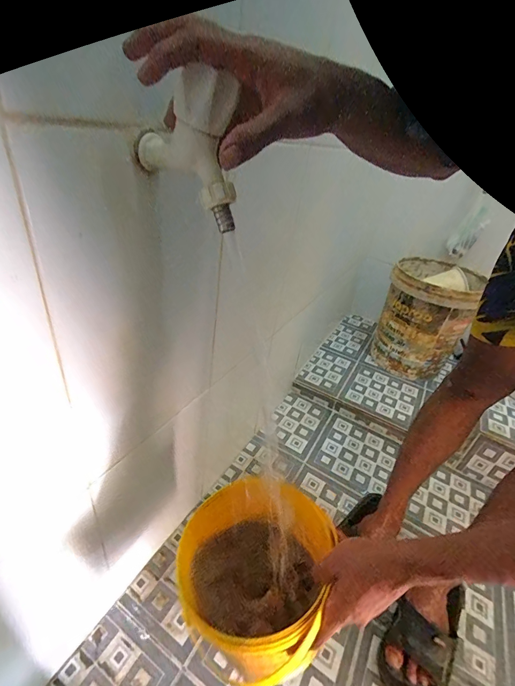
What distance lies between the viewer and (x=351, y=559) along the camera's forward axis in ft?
1.098

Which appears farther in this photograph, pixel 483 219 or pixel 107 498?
pixel 483 219

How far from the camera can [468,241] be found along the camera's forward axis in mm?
1149

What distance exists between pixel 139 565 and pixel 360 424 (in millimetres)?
705

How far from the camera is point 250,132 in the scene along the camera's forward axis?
229 mm

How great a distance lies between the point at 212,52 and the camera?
0.216m

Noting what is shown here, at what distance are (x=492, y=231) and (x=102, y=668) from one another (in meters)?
1.509

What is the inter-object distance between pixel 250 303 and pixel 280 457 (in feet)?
1.607

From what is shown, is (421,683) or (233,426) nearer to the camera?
(421,683)

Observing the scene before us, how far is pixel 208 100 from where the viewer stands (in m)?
0.236

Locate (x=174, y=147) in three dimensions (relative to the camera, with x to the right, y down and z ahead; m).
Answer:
(-0.068, -0.160, 0.269)

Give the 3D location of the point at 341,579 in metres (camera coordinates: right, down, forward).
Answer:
(0.084, 0.236, 0.328)

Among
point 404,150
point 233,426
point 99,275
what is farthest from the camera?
point 233,426

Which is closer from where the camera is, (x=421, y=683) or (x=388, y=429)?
(x=421, y=683)

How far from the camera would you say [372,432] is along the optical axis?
102.1 centimetres

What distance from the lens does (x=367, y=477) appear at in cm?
90.4

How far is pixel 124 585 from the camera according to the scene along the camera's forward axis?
62.5 cm

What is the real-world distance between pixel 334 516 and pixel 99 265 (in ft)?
2.540

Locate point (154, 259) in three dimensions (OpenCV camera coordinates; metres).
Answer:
(-0.117, -0.095, 0.376)

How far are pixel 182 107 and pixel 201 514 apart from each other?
0.456m

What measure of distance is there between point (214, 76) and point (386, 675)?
869mm

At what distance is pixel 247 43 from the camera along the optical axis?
0.748 feet

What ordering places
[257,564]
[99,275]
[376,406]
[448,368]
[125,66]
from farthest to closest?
[448,368] > [376,406] > [257,564] > [99,275] > [125,66]
